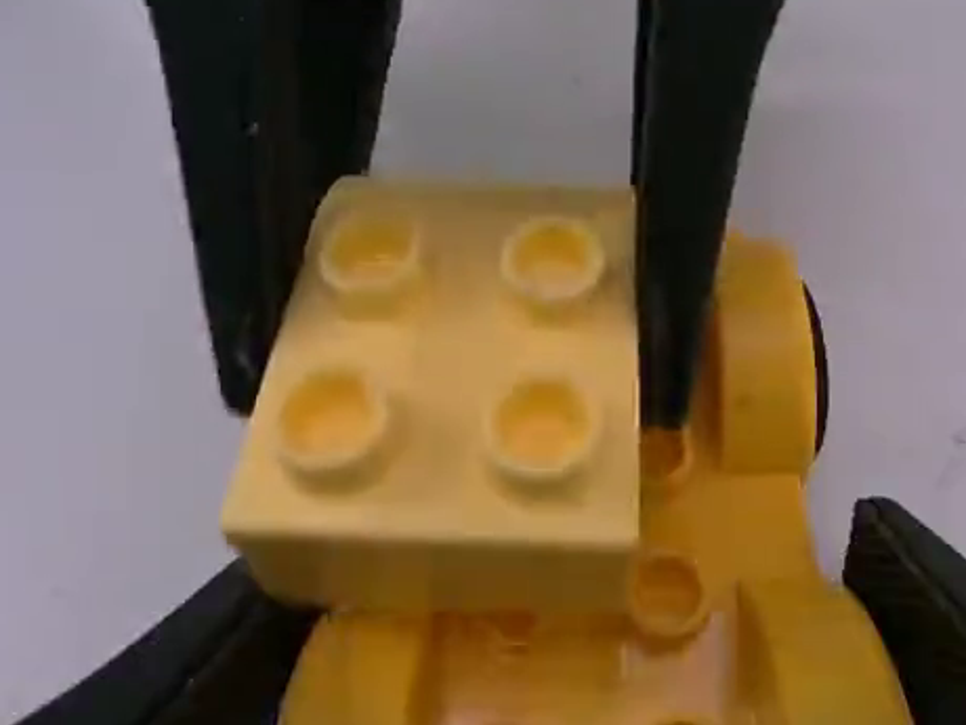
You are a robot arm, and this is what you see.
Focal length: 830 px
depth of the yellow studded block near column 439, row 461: 0.068 m.
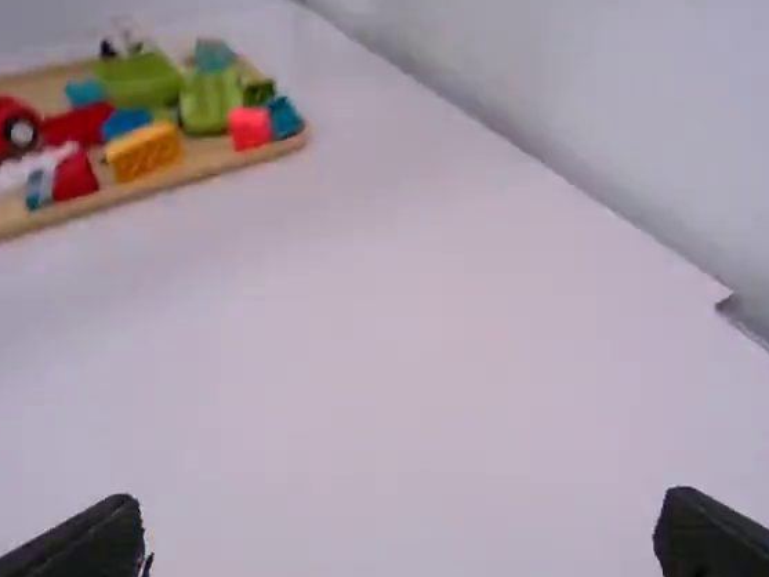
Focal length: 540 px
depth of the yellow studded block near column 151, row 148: 0.446 m.
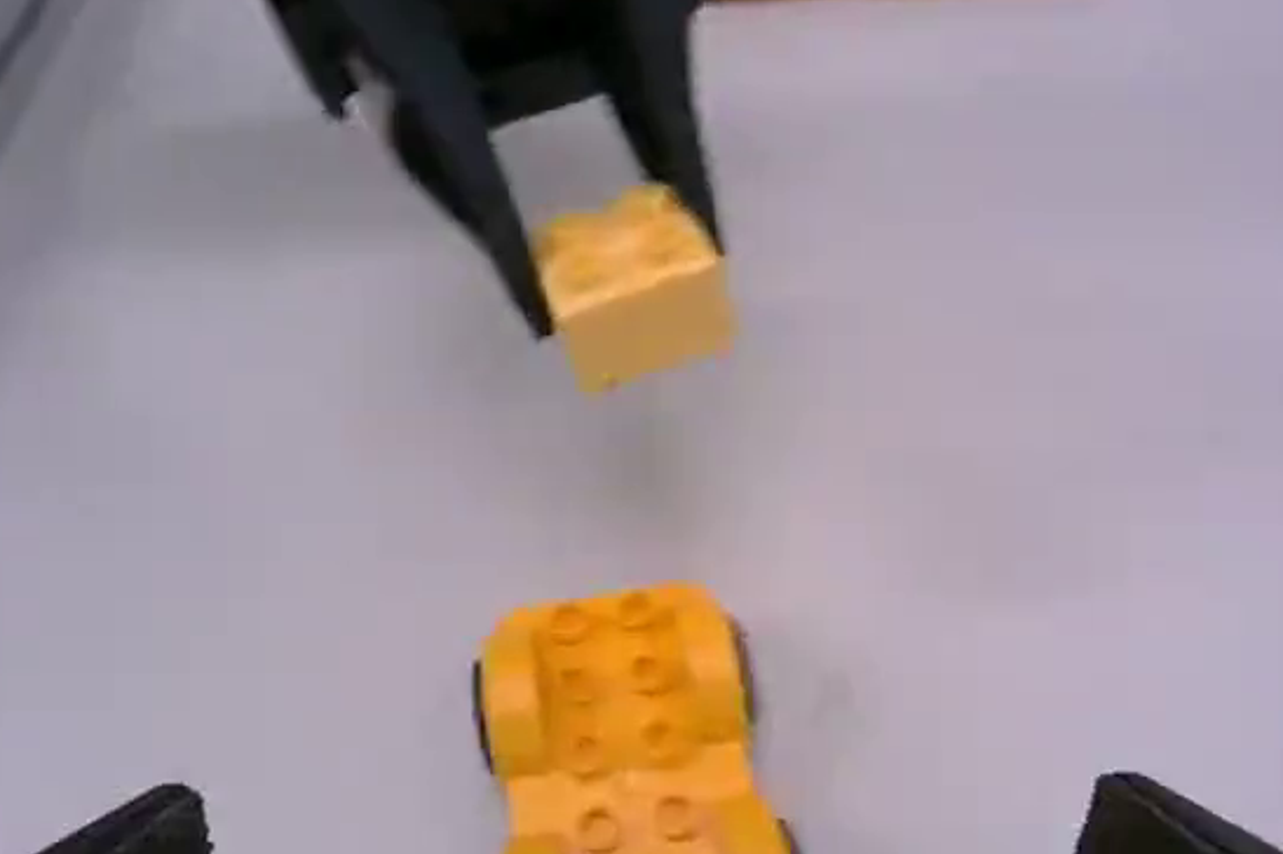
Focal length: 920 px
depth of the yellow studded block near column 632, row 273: 0.168 m.
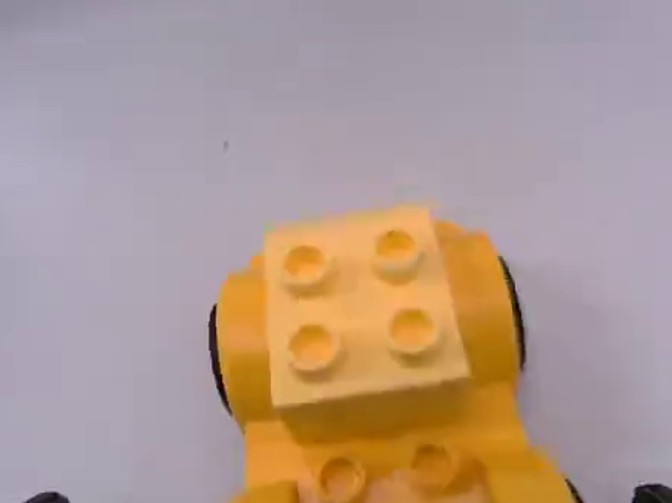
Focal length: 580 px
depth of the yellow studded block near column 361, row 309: 0.098 m.
